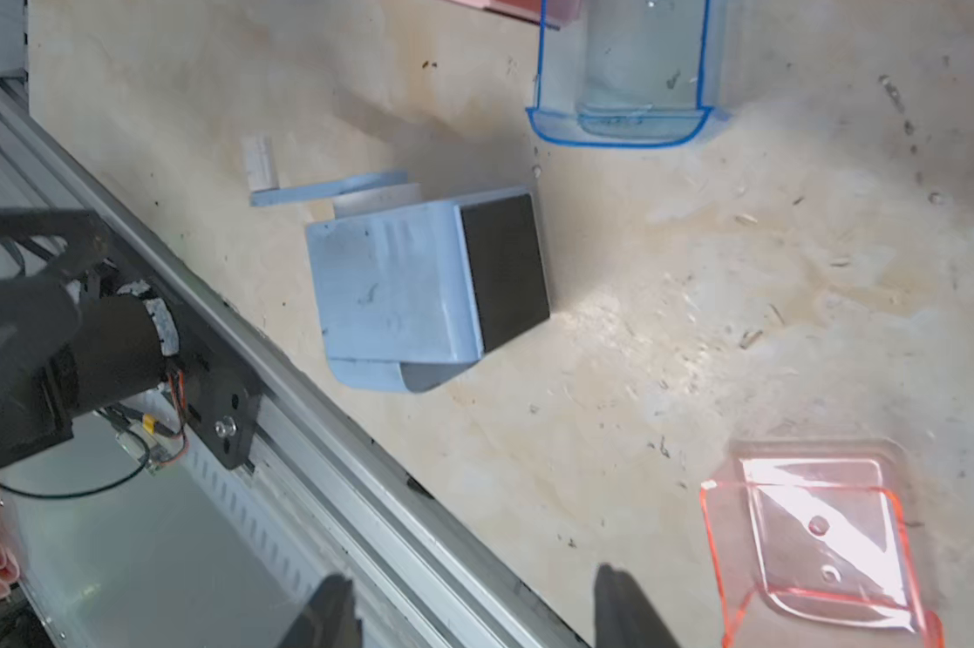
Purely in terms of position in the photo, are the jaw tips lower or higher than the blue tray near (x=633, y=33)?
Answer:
Lower.
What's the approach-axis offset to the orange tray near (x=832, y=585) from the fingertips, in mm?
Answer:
Approx. 61 millimetres.
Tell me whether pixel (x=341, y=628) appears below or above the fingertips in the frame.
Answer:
Below.
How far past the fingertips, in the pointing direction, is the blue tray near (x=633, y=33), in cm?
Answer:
Approx. 13.7 centimetres.
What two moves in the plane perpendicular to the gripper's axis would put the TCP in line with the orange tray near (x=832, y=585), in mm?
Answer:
111 millimetres right, 83 millimetres down.
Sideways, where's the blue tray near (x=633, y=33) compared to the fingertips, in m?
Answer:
0.048 metres right.
